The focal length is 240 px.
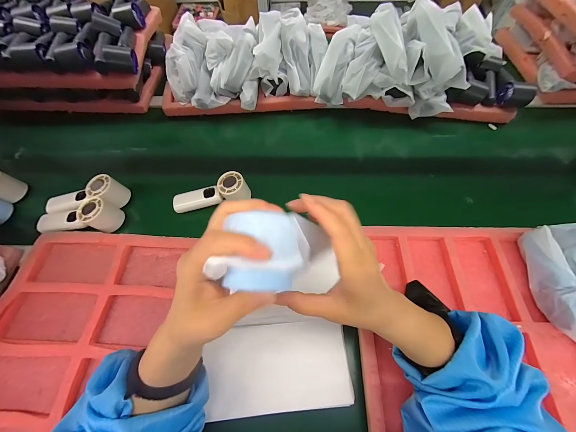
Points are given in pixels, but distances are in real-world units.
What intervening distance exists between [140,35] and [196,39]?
0.560 feet

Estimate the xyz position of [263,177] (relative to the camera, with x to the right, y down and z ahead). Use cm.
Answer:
(-9.3, -14.4, 90.1)

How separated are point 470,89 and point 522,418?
2.090 feet

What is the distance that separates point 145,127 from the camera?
72.6 cm

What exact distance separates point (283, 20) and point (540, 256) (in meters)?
0.73

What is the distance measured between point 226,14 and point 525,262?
280.0 cm

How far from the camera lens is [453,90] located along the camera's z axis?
0.59 metres

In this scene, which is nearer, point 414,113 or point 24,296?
point 24,296

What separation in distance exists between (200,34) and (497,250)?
0.81 meters

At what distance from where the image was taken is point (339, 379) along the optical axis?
0.39 meters

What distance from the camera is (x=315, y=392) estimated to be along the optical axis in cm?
38.9

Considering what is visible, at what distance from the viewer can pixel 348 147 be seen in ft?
2.48

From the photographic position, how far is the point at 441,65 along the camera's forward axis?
1.772ft

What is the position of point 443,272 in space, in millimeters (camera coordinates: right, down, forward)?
(274, 100, 426)

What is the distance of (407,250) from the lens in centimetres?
42.5

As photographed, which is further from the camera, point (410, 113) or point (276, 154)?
point (276, 154)

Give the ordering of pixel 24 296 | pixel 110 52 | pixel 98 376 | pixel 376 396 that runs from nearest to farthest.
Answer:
1. pixel 98 376
2. pixel 376 396
3. pixel 24 296
4. pixel 110 52

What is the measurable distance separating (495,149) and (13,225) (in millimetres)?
1168

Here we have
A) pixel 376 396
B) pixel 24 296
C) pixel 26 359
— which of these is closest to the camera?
pixel 376 396

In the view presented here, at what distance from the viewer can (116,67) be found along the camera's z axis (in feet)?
1.88

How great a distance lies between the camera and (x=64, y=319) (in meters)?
0.40

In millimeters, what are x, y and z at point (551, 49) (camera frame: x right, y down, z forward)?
(665, -420, 611)

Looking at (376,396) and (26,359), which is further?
(26,359)
